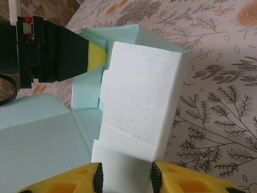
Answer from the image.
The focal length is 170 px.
Question: remaining fingertip advance to the box at x=137, y=103, in inches? Use a full sentence.
Answer: Counting only the direction the gripper points, the box at x=137, y=103 is ahead of the jaw tips by 0.6 in.

Question: Does the direction the gripper faces take it within 2 in of the box at x=137, y=103? Return a boolean.
Answer: True

